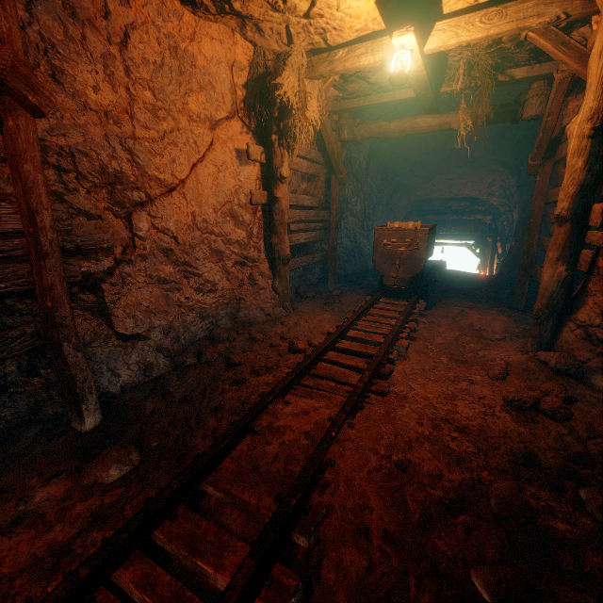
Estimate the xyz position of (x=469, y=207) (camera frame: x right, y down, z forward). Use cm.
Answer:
(784, -437, 1405)

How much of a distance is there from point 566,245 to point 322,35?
14.4ft

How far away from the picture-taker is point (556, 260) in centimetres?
367

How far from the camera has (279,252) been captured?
5539 mm

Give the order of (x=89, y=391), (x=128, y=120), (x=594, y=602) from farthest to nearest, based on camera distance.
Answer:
(x=128, y=120) > (x=89, y=391) > (x=594, y=602)

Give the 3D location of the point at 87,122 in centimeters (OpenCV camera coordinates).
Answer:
(-219, -183, 308)

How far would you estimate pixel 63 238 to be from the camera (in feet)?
9.15

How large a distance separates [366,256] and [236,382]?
8443 millimetres

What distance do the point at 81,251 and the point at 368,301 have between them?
4468mm

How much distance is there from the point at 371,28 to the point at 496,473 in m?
5.71

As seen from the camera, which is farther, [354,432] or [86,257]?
[86,257]

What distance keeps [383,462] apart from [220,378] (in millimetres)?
2144

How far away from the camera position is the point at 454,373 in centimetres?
385

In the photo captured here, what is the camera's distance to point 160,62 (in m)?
3.64

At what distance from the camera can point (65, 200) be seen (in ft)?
9.70

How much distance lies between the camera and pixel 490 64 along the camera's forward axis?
5.17 meters

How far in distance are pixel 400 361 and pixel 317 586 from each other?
2899 mm

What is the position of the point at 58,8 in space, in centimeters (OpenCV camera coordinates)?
(-223, -270, 277)

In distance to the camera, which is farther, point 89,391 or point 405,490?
point 89,391

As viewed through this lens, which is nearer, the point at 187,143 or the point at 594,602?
the point at 594,602

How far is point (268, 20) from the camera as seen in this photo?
4051mm

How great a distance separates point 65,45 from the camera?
2.85 meters

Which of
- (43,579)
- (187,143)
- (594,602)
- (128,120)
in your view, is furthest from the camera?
(187,143)
